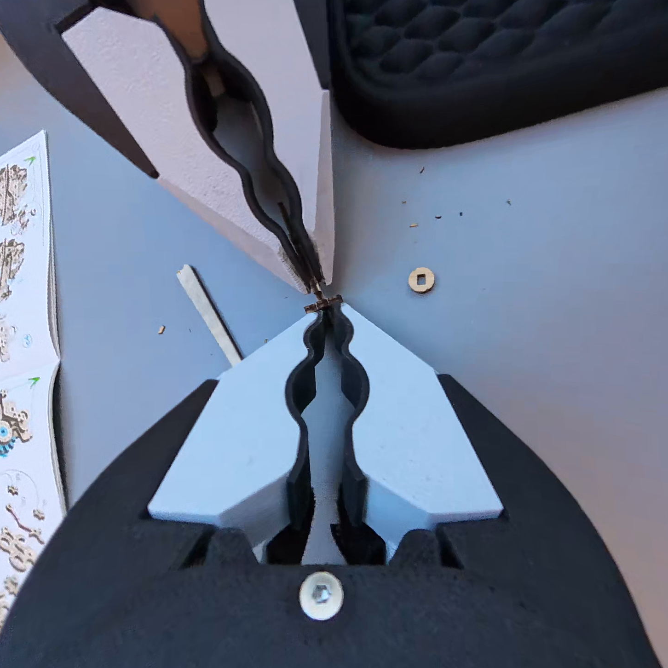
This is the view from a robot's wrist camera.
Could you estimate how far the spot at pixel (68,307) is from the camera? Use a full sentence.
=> Judging by eye, the spot at pixel (68,307) is 21.0 centimeters from the camera.
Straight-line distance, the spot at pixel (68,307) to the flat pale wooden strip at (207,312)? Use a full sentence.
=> A string stretched from the spot at pixel (68,307) to the flat pale wooden strip at (207,312) would measure 9.8 centimeters.
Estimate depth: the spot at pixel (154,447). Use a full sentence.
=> From the lens, the spot at pixel (154,447) is about 7.6 centimeters away.
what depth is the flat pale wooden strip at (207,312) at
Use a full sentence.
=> In this image, the depth of the flat pale wooden strip at (207,312) is roughly 17.4 centimeters.
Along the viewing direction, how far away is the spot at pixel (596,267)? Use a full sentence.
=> The spot at pixel (596,267) is at a depth of 12.8 centimeters.
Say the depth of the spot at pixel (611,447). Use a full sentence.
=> Measured from the camera, the spot at pixel (611,447) is 11.9 centimeters away.
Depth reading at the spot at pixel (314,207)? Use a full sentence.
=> The spot at pixel (314,207) is at a depth of 12.8 centimeters.
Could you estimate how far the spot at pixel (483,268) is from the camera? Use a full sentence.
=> Measured from the camera, the spot at pixel (483,268) is 14.0 centimeters away.
